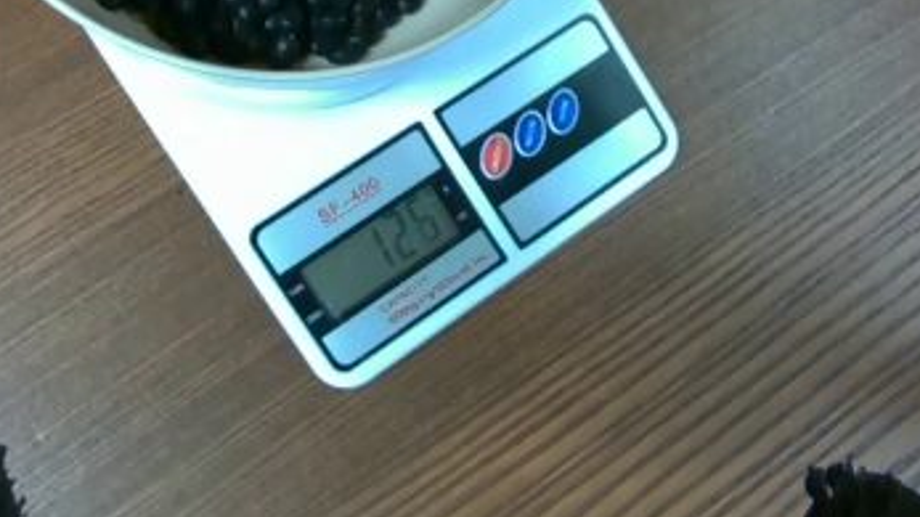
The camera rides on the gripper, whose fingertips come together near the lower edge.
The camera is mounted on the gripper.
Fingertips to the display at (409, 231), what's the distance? 19.3 cm
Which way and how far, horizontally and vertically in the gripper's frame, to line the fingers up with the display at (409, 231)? 0.9 cm to the left and 6.3 cm down
